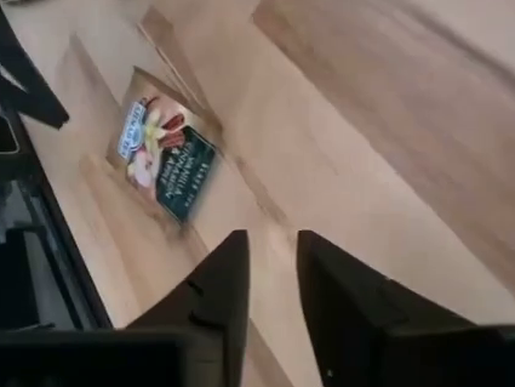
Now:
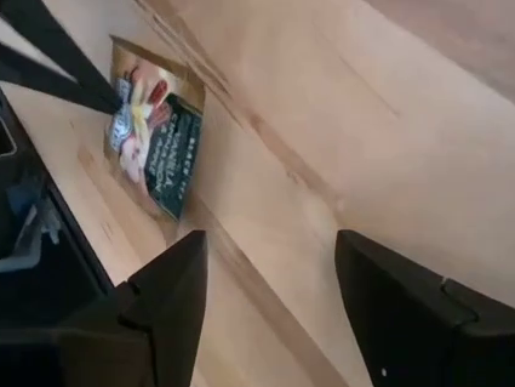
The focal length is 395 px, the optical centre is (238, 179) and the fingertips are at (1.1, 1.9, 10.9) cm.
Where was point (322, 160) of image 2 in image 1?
[284, 199]
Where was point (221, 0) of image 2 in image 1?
[228, 72]
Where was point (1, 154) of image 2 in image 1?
[6, 152]
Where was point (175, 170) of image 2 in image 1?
[185, 184]
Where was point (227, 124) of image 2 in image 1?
[217, 159]
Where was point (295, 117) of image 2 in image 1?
[270, 164]
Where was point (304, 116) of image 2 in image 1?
[276, 165]
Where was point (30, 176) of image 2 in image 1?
[26, 174]
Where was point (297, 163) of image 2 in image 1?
[265, 197]
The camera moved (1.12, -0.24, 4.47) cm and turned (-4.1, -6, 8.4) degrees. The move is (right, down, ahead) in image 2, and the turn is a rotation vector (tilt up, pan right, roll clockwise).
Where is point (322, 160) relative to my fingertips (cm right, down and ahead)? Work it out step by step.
Same point in image 1: (284, 199)
Lens distortion: small
With the camera's turn undone = (284, 199) rotated by (4.1, 6, -8.4) degrees = (327, 161)
Disparity in x = 327 - 322 = 5 px, too small to triangulate
Estimated depth ~ 11.4 cm
Right of the camera = (x - centre x) * depth / focal length = (322 - 238) * 11.4 / 395 = 2.4 cm
Down from the camera = (y - centre y) * depth / focal length = (160 - 179) * 11.4 / 395 = -0.5 cm
Offset = (right, down, depth) - fingertips = (2.4, -0.5, 11.4) - (1.1, 1.9, 10.9) = (1.3, -2.4, 0.5) cm
Between the fingers? no
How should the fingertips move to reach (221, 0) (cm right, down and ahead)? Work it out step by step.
Same point in image 1: (228, 72)
Lens distortion: small
With the camera's turn undone = (228, 72) rotated by (4.1, 6, -8.4) degrees = (252, 41)
Disparity in y = 41 - 0 = 41 px
Pixels from centre = 41 - 179 = -138 px
Depth = (focal length * move down - pixels from centre * move ahead) / disparity = (395 * (-0.24) - (-138) * 4.47) / 41 = (-94.8 - (-616.86)) / 41 = 522.06 / 41 = 12.7 cm
Right of the camera = (x - centre x) * depth / focal length = (221 - 238) * 12.7 / 395 = -0.5 cm
Down from the camera = (y - centre y) * depth / focal length = (0 - 179) * 12.7 / 395 = -5.8 cm
Offset = (right, down, depth) - fingertips = (-0.5, -5.8, 12.7) - (1.1, 1.9, 10.9) = (-1.6, -7.7, 1.8) cm
Between the fingers? no
